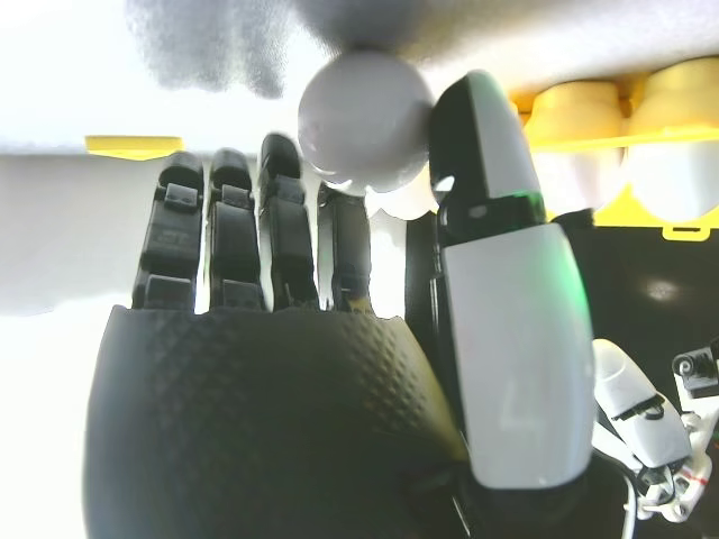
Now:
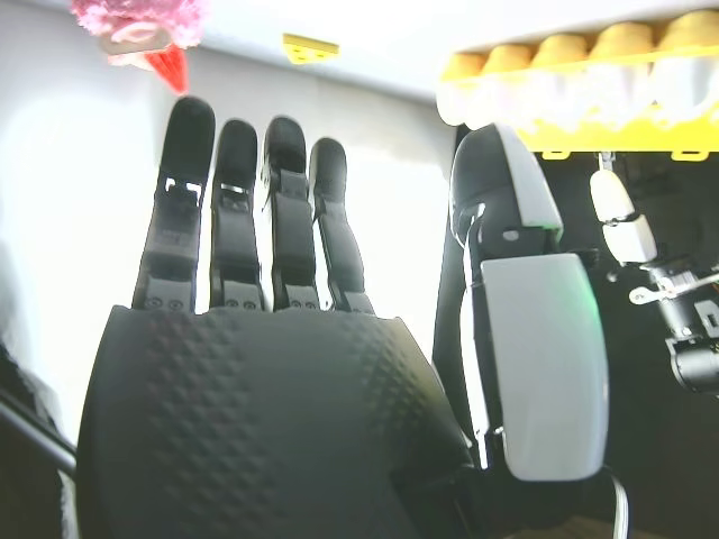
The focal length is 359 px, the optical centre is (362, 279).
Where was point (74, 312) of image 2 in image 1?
out of view
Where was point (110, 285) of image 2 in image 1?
out of view
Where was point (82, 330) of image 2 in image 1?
out of view
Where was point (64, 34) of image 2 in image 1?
out of view
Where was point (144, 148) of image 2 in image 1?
out of view
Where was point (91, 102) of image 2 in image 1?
out of view
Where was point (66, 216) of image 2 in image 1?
out of view
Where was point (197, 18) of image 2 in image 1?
out of view
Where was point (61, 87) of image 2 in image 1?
out of view
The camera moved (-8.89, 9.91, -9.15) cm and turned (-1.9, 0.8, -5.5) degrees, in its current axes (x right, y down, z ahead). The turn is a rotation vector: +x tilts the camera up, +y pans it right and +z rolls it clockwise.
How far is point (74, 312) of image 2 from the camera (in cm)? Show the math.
Same point in image 1: out of view, so can't triangulate
Estimated depth ≈ 35.1 cm
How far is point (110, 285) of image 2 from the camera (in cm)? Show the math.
Same point in image 1: out of view, so can't triangulate
Estimated depth ≈ 36.0 cm
